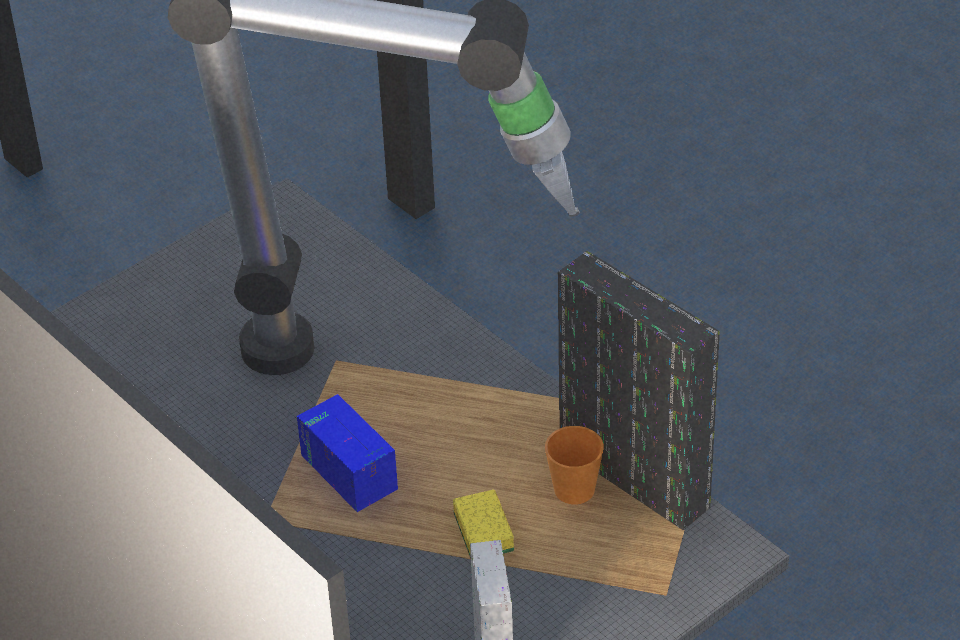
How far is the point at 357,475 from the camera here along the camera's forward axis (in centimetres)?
303.4

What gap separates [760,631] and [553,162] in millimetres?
1305

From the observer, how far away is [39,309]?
260.4 cm

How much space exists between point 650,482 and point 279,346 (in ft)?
1.857

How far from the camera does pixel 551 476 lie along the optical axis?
306.4cm

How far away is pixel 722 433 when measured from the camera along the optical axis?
4325mm

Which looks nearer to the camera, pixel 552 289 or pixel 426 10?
pixel 426 10

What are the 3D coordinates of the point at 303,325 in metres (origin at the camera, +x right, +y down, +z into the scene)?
(-0.244, 0.008, 3.288)

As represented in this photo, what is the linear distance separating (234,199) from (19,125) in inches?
73.19

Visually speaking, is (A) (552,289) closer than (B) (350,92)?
Yes

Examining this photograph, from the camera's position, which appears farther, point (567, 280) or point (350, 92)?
point (350, 92)

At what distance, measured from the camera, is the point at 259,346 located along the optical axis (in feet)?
10.697

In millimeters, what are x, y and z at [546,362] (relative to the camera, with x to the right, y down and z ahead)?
(125, 80, 4473)

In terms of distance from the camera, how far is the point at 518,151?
295.5 cm

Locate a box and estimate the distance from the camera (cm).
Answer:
[347, 452], 305.1 cm

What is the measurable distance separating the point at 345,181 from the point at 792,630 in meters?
1.439

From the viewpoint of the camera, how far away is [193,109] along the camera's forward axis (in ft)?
16.619

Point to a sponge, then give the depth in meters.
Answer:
(483, 520), 3.023 meters

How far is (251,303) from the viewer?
10.455ft
